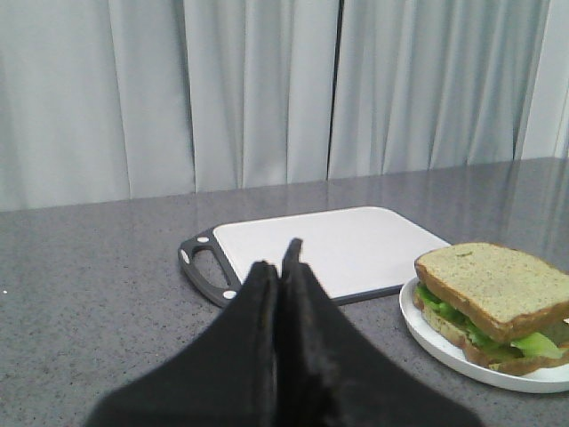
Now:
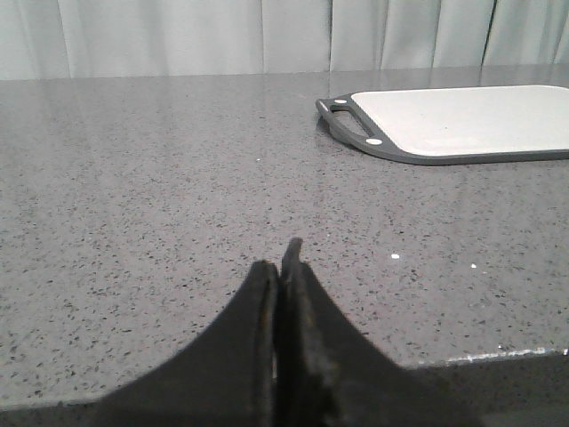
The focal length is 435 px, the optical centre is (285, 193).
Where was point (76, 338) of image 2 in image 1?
out of view
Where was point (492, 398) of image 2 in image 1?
out of view
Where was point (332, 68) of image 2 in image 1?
[197, 189]
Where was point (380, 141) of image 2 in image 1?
[236, 294]
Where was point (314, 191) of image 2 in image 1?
hidden
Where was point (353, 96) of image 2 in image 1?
[215, 231]
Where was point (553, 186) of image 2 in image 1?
[370, 331]
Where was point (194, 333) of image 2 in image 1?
out of view
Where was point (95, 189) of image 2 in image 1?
out of view
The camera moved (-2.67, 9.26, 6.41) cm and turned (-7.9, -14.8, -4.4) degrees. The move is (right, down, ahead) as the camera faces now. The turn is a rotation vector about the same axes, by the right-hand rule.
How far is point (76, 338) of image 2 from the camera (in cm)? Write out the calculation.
Match in image 1: out of view, so can't triangulate
Estimated depth ~ 20.5 cm
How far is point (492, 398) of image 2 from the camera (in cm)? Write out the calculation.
Match in image 1: out of view, so can't triangulate
Estimated depth ~ 19.9 cm
